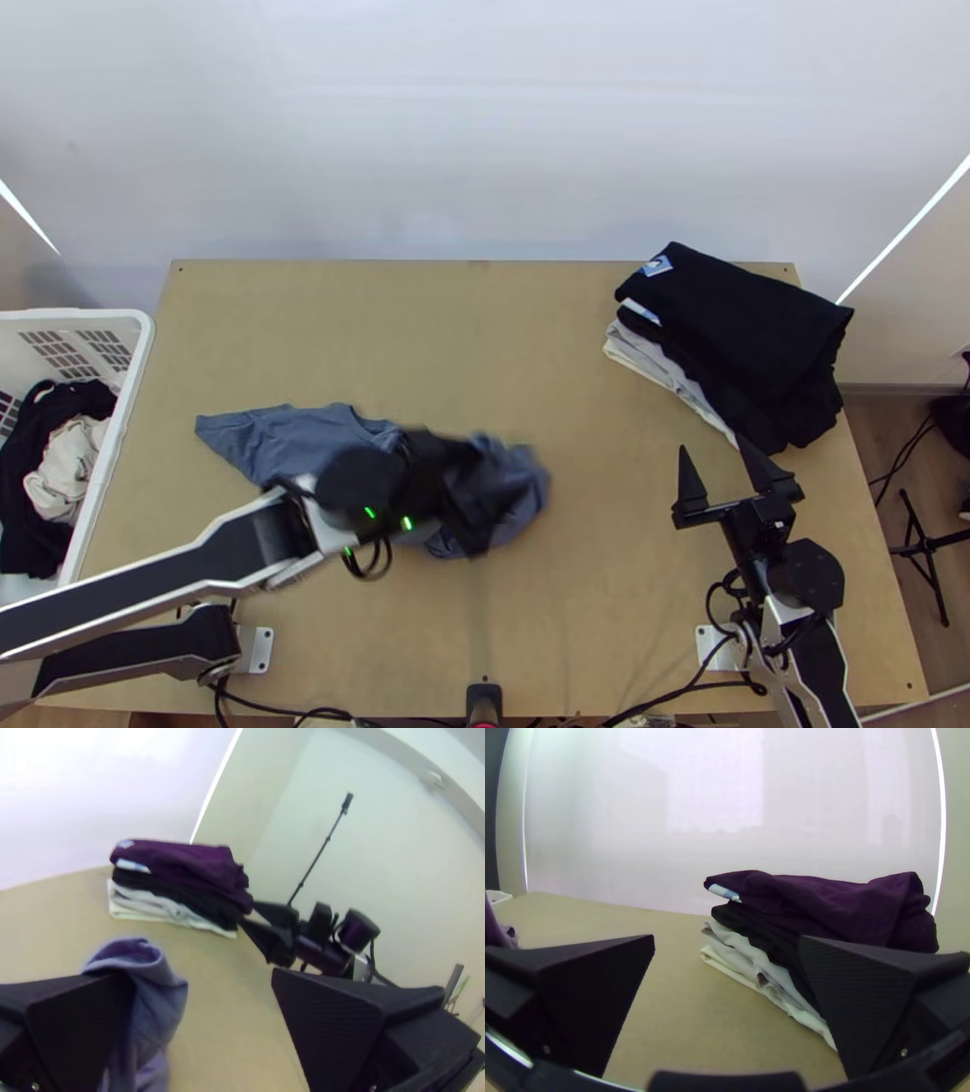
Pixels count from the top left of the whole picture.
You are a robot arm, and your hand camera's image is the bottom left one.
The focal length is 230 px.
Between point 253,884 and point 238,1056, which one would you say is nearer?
point 238,1056

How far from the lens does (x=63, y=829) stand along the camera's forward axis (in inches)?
19.52

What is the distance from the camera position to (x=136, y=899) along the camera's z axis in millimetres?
455

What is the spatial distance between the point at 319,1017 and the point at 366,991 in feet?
0.07

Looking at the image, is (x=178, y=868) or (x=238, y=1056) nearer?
(x=238, y=1056)

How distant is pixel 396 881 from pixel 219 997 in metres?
1.81

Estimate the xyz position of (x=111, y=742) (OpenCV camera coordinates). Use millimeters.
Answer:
(-347, -492, 460)

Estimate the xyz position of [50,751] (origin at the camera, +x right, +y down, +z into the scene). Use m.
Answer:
(-0.443, -0.403, 0.315)

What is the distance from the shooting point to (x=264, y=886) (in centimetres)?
207.2

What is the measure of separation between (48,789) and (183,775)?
0.55 meters

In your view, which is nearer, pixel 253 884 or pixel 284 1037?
pixel 284 1037

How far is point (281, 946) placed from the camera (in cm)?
36.7

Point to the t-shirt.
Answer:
(162, 998)

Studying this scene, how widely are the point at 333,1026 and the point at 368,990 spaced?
16mm

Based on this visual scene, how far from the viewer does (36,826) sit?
0.41 m

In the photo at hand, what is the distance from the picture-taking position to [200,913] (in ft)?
1.74

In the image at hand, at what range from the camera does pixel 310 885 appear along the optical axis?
190.0cm

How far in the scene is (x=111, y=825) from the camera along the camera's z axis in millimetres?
656
